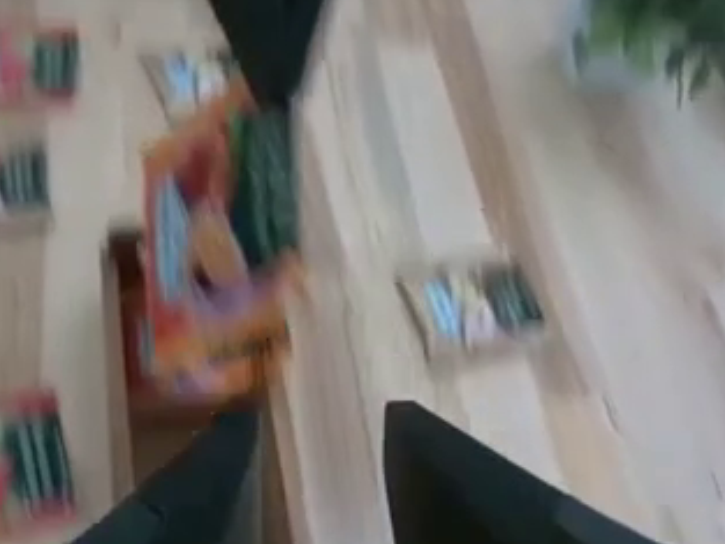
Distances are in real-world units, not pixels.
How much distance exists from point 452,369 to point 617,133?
0.23 metres

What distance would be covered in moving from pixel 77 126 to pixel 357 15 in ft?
0.74

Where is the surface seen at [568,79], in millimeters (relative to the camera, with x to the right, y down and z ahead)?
(143, -136, 567)

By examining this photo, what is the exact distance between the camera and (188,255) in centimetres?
18.5

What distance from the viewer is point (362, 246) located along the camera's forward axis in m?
0.45

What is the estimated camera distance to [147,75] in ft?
1.57

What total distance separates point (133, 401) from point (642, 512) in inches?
10.37

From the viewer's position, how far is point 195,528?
0.215ft

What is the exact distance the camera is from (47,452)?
33.7 centimetres

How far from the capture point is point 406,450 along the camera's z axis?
9.3 centimetres

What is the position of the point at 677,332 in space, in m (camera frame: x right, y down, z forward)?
(0.181, 0.036, 0.470)

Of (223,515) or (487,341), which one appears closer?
(223,515)

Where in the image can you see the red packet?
(211, 255)

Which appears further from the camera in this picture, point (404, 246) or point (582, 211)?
point (582, 211)

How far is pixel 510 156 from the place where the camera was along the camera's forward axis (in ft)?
1.69

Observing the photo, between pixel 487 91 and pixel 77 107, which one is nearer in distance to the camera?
pixel 77 107

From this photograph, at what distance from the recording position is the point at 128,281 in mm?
355

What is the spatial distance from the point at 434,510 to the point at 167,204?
0.416 ft
